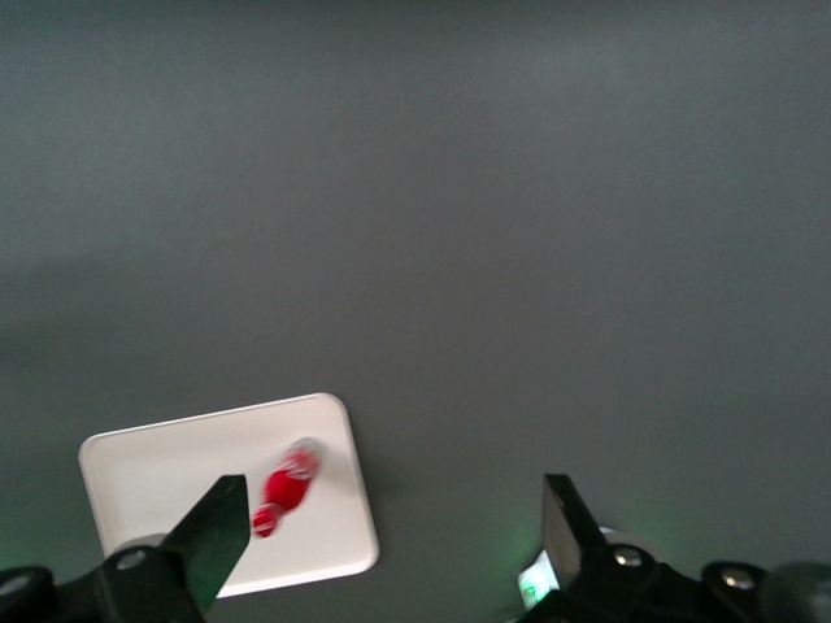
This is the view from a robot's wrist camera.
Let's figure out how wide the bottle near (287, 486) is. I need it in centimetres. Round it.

roughly 5 cm

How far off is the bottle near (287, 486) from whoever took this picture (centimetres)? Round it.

About 60 cm.

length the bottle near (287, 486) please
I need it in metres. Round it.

Approximately 0.15 m.

